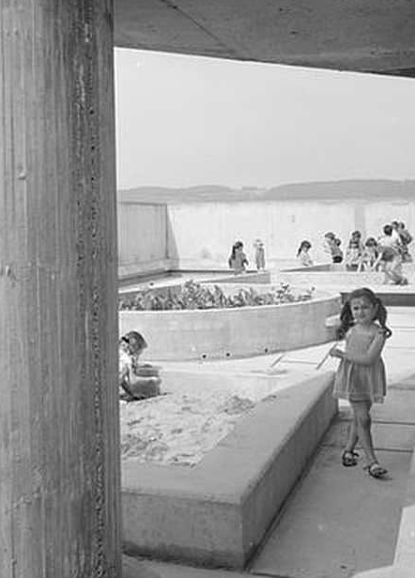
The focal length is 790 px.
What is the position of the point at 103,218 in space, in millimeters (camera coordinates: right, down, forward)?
(-408, -279, 3095)

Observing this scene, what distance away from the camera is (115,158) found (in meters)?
3.26

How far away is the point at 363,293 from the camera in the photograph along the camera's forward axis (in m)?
6.40

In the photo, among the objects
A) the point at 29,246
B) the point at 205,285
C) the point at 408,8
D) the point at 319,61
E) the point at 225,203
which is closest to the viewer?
the point at 29,246

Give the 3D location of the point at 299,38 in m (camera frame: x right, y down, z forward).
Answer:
(0.48, -1.31, 4.07)

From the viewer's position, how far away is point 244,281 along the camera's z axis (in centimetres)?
1685

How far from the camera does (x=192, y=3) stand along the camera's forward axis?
3441mm

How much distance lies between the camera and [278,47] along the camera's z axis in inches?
168

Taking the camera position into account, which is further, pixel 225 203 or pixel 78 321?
pixel 225 203

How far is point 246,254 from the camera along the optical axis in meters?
31.3

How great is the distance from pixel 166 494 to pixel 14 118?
2.93 m

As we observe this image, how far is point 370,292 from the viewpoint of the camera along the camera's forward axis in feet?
21.5

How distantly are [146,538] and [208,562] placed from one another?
0.42 m

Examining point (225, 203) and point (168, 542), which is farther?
point (225, 203)

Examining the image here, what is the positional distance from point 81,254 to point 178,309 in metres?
9.54

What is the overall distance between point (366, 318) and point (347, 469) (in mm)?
1232

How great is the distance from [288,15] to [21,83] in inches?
60.1

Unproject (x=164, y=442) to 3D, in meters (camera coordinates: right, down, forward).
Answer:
(-0.38, 1.35, 7.05)

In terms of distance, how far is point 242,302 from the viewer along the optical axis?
13.1m

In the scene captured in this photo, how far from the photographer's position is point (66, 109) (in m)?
2.81

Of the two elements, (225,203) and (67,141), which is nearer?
(67,141)

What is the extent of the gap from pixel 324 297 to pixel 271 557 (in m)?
8.52

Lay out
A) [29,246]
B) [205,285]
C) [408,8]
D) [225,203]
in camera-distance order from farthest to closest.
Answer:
[225,203]
[205,285]
[408,8]
[29,246]
